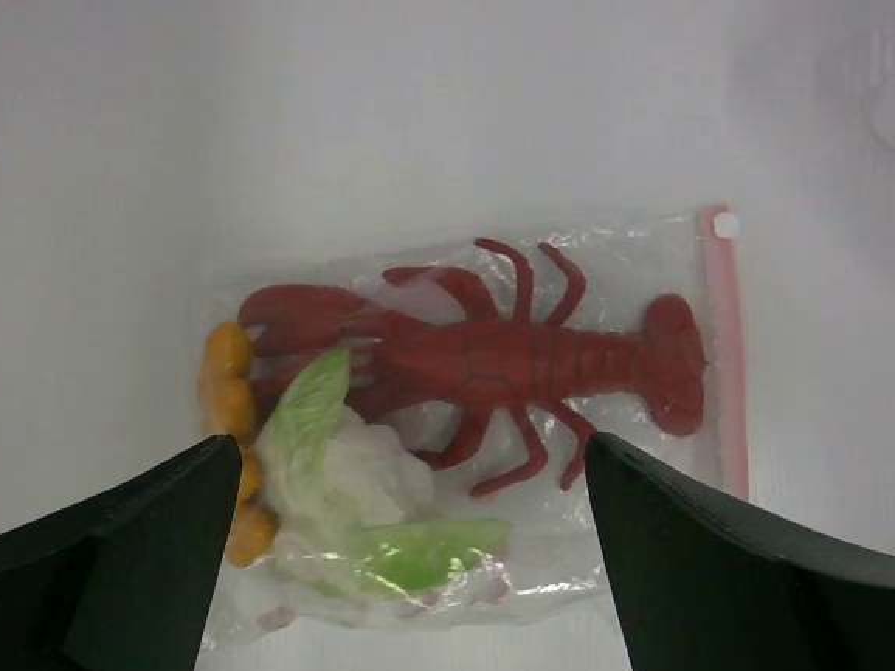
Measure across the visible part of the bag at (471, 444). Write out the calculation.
Real size: about 23.0 cm
Endpoints: (456, 245), (486, 622)
Size in the image = sqrt((486 - 456)^2 + (622 - 245)^2) = 378 px
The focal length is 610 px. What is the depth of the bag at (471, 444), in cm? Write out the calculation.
Distance from the camera = focal length * real size / size in the image = 610 * 23.0 / 378 = 37.1 cm
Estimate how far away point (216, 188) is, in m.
0.410
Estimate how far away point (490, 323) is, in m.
0.340
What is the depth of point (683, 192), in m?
0.361
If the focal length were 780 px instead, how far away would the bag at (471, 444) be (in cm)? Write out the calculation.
Distance from the camera = focal length * real size / size in the image = 780 * 23.0 / 378 = 47.5 cm
